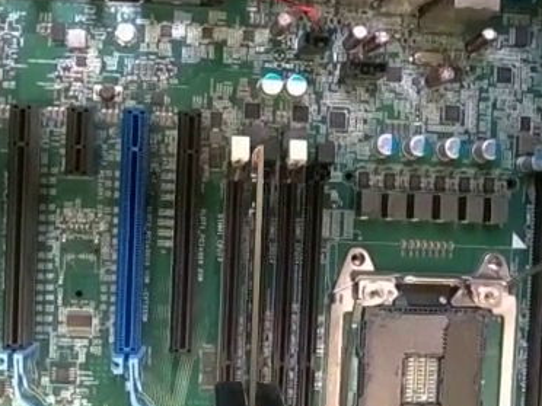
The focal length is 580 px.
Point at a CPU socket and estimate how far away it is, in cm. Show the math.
Pixel: (423, 370)
Edges: (325, 358), (513, 364)
Apparent size = sqrt((513 - 325)^2 + (364 - 358)^2) = 188 px
Actual size ≈ 7.7 cm
Distance = focal length * actual size / apparent size = 580 * 7.7 / 188 = 23.8 cm
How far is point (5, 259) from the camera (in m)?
0.209
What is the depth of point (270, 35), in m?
0.220
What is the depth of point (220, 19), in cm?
21.9
